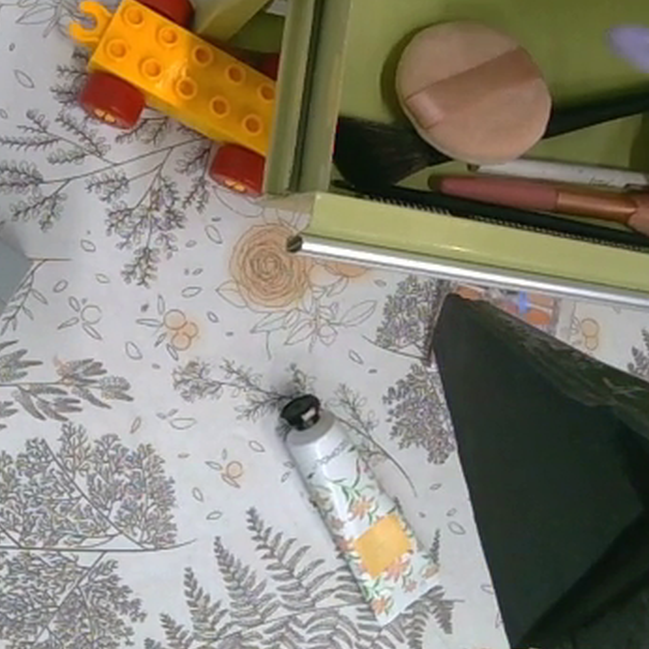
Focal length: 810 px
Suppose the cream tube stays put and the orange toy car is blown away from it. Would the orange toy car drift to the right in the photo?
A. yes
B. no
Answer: B
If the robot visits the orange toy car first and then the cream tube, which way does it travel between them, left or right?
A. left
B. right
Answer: B
